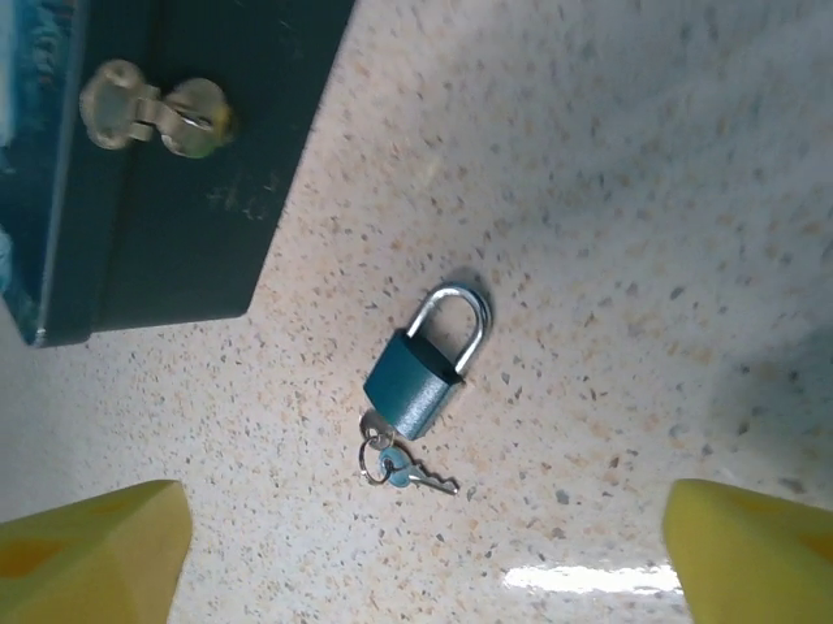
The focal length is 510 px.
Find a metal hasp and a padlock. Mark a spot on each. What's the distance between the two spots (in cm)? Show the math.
Metal hasp: at (122, 109), depth ~ 12.8 cm
Padlock: at (411, 380), depth ~ 14.8 cm
Difference in the image plane ~ 10.2 cm
Depth difference = 14.8 - 12.8 = 2.0 cm
Straight-line distance = sqrt(difference in the image plane**2 + depth difference**2) = sqrt(10.2**2 + 2.0**2) = 10.4 cm
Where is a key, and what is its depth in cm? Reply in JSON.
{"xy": [406, 471], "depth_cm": 16.4}
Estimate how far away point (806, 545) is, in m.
0.068
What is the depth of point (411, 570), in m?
0.168
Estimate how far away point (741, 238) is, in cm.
10.1
